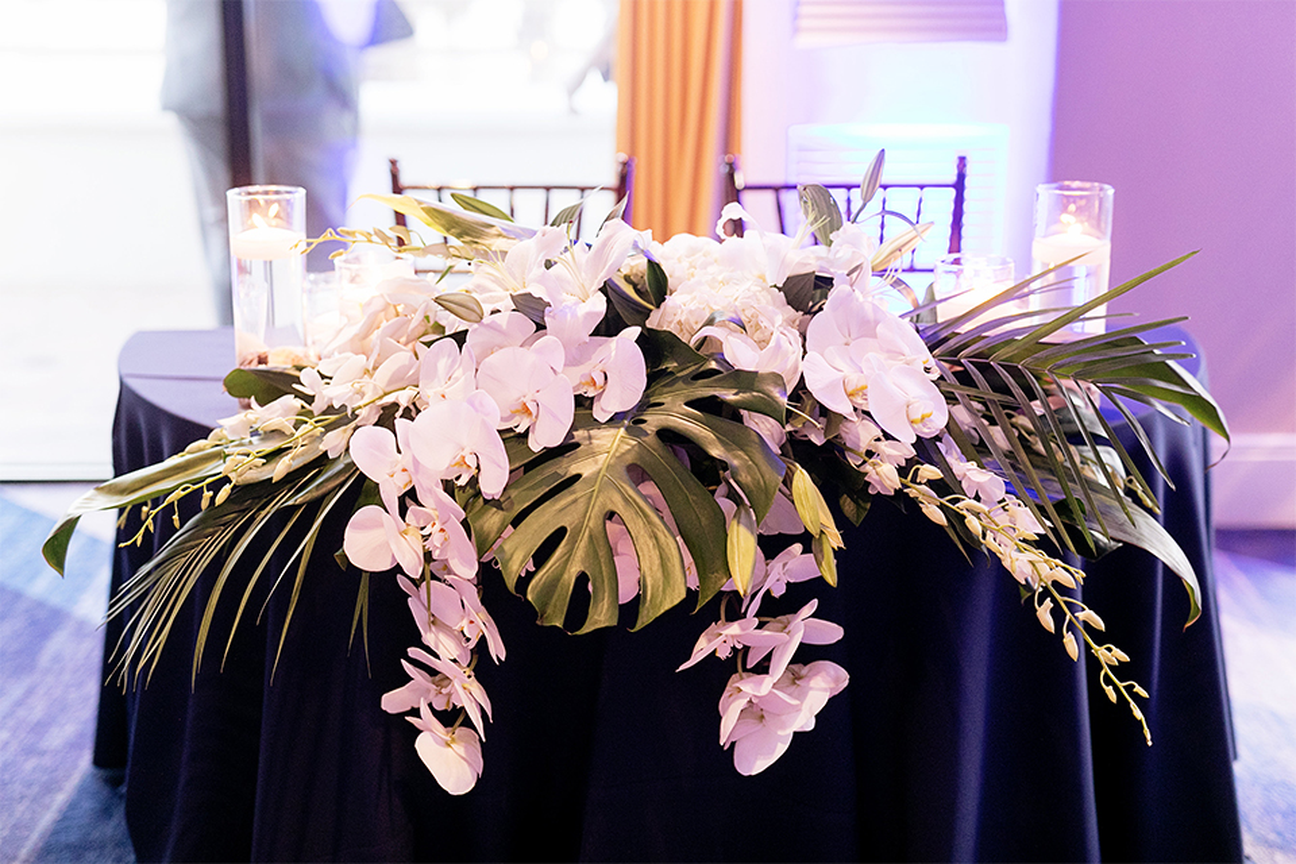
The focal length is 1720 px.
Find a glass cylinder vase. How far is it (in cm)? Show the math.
Pixel: (267, 273)
Edge pixels: (266, 186), (269, 365)
Size in pixels = sqrt((269 - 266)**2 + (365 - 186)**2) = 179 px
Actual size ~ 27.6 cm
Distance = focal length * actual size / size in pixels = 1720 * 27.6 / 179 = 265.2 cm
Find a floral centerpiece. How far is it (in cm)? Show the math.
Pixel: (660, 448)
Edge pixels: (61, 521), (1219, 416)
Size in pixels = sqrt((1219 - 61)**2 + (521 - 416)**2) = 1163 px
Actual size ~ 126.8 cm
Distance = focal length * actual size / size in pixels = 1720 * 126.8 / 1163 = 187.5 cm
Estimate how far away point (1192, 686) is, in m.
2.677
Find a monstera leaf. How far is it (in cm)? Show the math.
Pixel: (612, 488)
Edge pixels: (506, 579), (782, 396)
Size in pixels = sqrt((782 - 506)**2 + (579 - 396)**2) = 331 px
Actual size ~ 34.2 cm
Distance = focal length * actual size / size in pixels = 1720 * 34.2 / 331 = 177.7 cm
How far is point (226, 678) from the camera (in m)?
2.423
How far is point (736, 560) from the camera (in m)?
1.718
